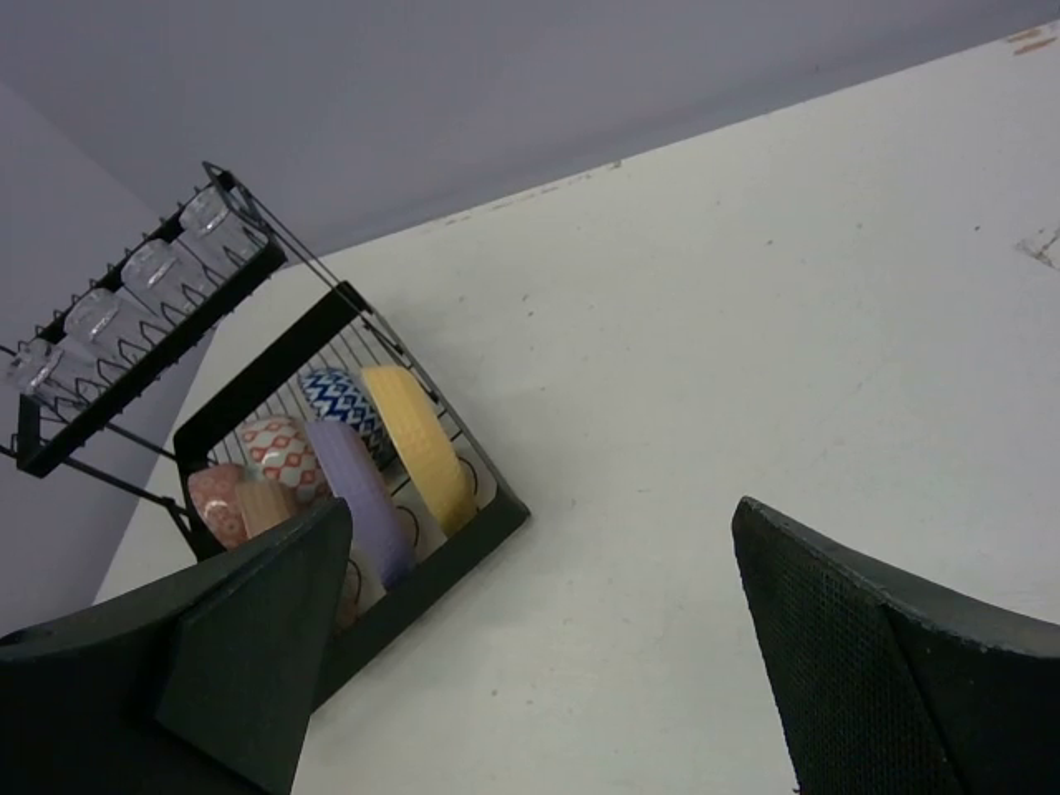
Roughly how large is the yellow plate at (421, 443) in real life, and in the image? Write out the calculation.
Actual size ≈ 13.5 cm
Edge pixels: (384, 366), (462, 525)
Size in the image = √((462 − 384)² + (525 − 366)²) = 177 px
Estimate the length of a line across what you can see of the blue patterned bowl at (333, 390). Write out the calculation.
Actual size ≈ 10.6 cm
Edge pixels: (315, 369), (387, 462)
Size in the image = √((387 − 315)² + (462 − 369)²) = 118 px
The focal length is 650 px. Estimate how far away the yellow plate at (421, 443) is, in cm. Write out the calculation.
Distance from the camera = focal length × actual size ÷ size in the image = 650 × 13.5 ÷ 177 = 49.6 cm
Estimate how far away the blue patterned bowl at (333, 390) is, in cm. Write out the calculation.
Distance from the camera = focal length × actual size ÷ size in the image = 650 × 10.6 ÷ 118 = 58.4 cm
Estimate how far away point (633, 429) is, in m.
0.544
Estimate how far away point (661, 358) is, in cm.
56.7
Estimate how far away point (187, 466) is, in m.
0.716
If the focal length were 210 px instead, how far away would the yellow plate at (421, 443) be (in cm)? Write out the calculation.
Distance from the camera = focal length × actual size ÷ size in the image = 210 × 13.5 ÷ 177 = 16.0 cm
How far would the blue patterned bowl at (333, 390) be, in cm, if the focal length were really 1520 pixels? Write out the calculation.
Distance from the camera = focal length × actual size ÷ size in the image = 1520 × 10.6 ÷ 118 = 136.5 cm
